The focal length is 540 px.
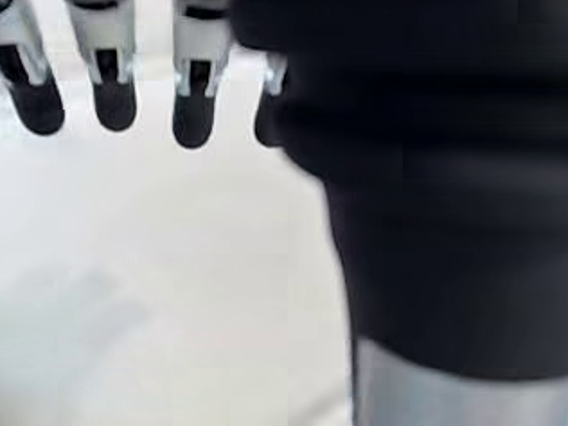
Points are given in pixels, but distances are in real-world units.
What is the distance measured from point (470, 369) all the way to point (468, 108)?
0.074ft

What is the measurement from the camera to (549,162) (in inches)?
1.71

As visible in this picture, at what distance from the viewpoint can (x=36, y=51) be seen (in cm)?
12.4

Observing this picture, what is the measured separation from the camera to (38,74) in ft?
0.42

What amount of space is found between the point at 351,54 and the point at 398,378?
0.03 metres

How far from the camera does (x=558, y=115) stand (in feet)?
0.14

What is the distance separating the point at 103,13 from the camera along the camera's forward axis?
0.415 feet

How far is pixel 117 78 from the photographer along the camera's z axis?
0.516 ft

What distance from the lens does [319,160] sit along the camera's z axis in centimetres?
4.8

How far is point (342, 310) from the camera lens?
0.23 metres

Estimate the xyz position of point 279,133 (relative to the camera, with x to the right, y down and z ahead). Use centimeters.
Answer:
(-0.1, -0.7, 5.1)

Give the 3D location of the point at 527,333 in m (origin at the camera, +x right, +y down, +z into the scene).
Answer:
(0.020, 0.010, 0.049)

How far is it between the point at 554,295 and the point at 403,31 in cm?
2.5

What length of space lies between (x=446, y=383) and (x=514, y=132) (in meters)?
0.02

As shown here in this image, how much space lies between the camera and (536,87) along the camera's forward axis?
4.3 centimetres

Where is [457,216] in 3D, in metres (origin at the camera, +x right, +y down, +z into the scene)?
(0.013, 0.000, 0.047)
